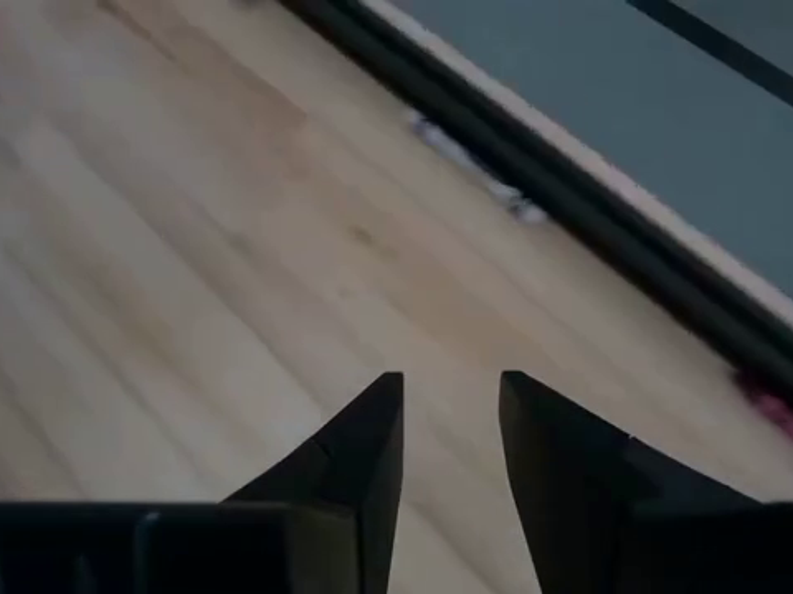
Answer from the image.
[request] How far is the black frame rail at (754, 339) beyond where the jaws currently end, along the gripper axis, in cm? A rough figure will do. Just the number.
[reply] 10
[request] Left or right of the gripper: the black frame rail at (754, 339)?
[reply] right
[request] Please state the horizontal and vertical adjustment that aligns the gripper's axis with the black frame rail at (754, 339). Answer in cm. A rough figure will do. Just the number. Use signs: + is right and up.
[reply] 13, -3
